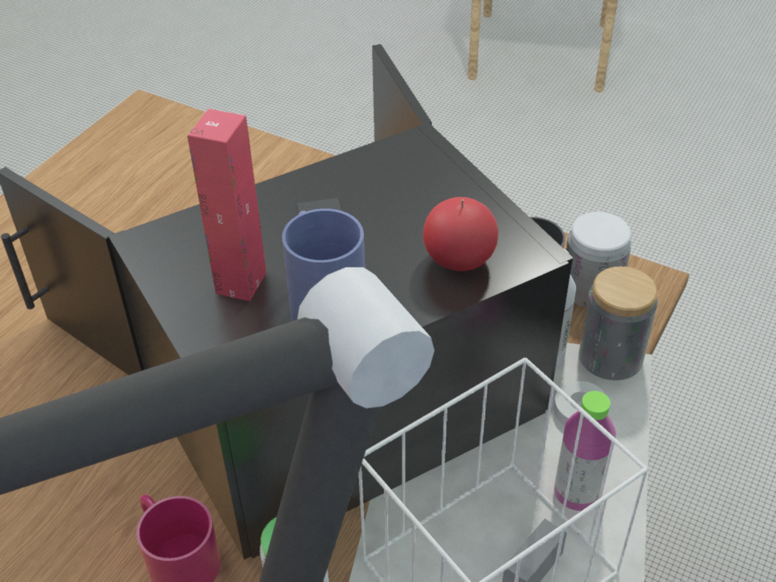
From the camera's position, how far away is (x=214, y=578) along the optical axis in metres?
1.146

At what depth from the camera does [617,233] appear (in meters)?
1.388

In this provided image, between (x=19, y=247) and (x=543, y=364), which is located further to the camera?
(x=19, y=247)

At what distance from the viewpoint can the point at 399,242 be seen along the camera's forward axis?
115.5cm

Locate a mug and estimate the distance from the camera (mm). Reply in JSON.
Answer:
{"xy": [178, 537], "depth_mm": 1182}

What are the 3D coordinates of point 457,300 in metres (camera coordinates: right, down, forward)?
(0.074, 0.010, 1.087)

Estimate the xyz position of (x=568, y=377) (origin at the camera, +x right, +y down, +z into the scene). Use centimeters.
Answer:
(23.9, 11.5, 135.3)

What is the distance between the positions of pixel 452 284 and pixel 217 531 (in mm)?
402

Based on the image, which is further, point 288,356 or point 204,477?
point 204,477

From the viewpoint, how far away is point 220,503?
1.160 m

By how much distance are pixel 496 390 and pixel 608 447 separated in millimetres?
153

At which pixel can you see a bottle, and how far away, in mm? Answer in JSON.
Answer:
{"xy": [585, 453], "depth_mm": 1129}

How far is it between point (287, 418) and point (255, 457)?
0.055 metres

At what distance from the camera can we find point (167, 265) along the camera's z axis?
3.710ft

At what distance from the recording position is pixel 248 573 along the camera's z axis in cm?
115.2

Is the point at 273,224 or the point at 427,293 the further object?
the point at 273,224

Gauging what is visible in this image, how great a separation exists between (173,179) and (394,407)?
0.716 m

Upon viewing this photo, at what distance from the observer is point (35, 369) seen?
54.11 inches

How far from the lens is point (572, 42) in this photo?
10.658 ft
